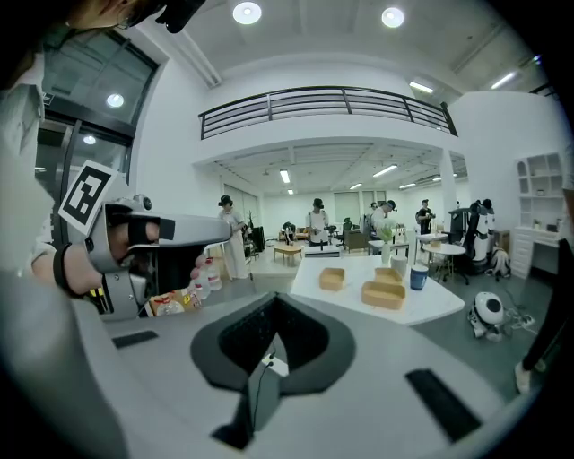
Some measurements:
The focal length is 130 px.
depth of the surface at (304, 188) 535.1 cm.
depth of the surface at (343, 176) 451.1 cm.
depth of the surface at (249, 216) 502.4 cm.
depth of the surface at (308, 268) 82.7 cm.
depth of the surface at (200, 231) 11.1 cm.
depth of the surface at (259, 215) 586.9 cm.
